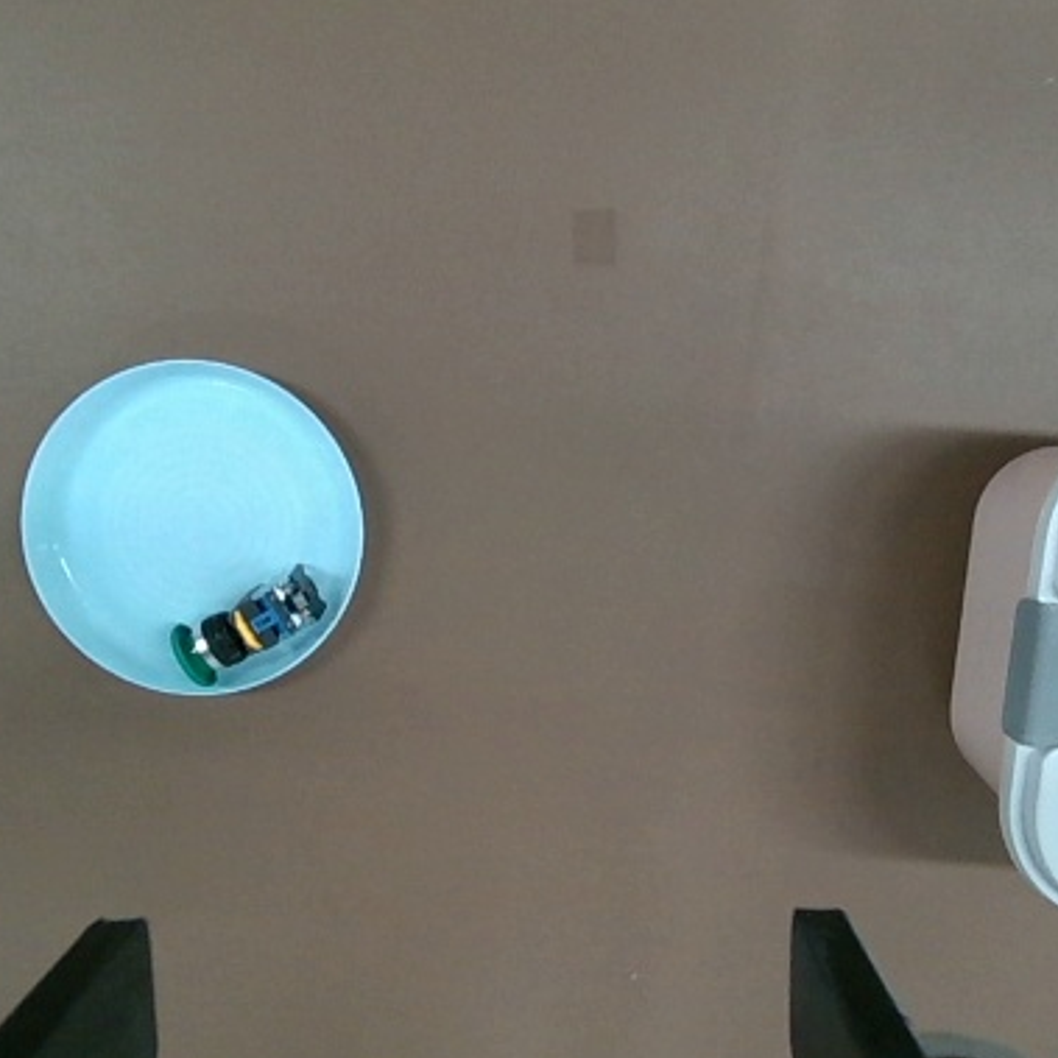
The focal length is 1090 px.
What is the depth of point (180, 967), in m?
0.639
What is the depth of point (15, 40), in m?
0.564
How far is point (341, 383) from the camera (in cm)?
59.5
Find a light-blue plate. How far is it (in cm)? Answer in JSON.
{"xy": [191, 517], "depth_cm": 60.0}
